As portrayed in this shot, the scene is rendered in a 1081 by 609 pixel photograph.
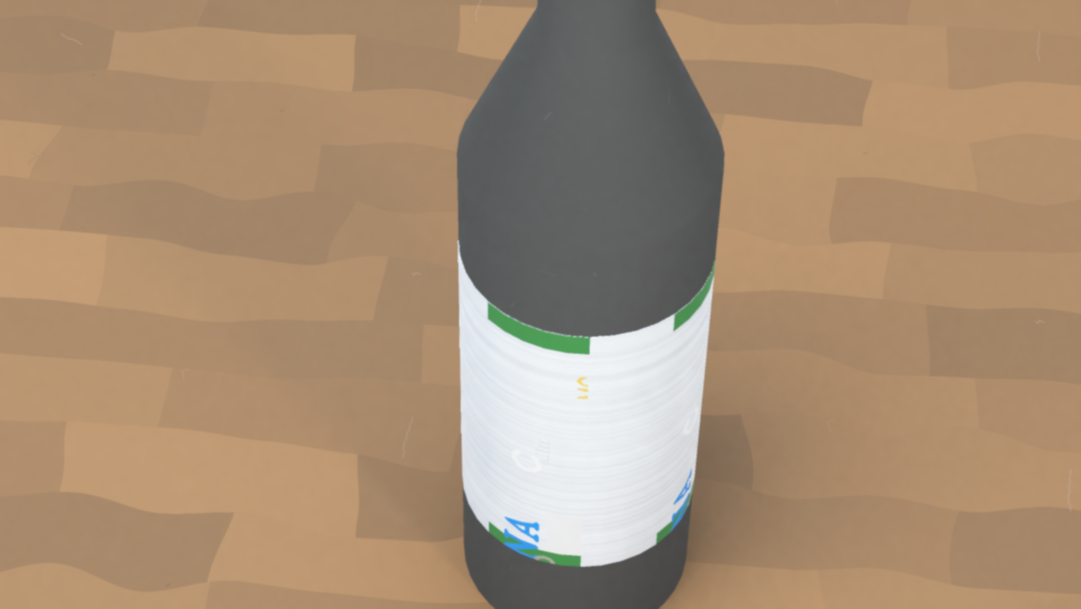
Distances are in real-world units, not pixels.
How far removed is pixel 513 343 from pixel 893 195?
11.23 inches

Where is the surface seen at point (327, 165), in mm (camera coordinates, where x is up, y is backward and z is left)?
(55, -943, 84)

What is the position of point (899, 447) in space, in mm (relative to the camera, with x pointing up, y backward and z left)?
(-51, -851, -127)

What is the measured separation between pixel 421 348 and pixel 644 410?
0.181 m

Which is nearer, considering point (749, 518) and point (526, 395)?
point (526, 395)

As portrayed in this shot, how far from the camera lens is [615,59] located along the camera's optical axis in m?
0.635

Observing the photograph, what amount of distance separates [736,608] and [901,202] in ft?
0.673

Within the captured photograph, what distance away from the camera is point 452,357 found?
2.876 ft

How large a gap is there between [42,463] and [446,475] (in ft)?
0.464

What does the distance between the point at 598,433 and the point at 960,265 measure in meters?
0.247

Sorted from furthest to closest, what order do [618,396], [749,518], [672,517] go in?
[749,518] > [672,517] > [618,396]

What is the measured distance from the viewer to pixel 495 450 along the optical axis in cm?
74.0

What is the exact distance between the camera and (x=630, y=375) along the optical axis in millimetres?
700

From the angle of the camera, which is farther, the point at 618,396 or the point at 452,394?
the point at 452,394

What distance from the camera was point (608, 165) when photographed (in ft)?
2.124

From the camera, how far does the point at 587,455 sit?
2.374 feet

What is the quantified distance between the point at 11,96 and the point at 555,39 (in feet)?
1.297

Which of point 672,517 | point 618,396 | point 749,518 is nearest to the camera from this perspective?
point 618,396

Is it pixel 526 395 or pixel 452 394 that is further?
pixel 452 394

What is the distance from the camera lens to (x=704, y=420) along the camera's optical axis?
85.8 centimetres

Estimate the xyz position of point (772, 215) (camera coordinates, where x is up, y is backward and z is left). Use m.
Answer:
(0.034, -0.927, -0.089)

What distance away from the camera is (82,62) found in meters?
0.981

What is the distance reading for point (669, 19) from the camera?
3.291 feet
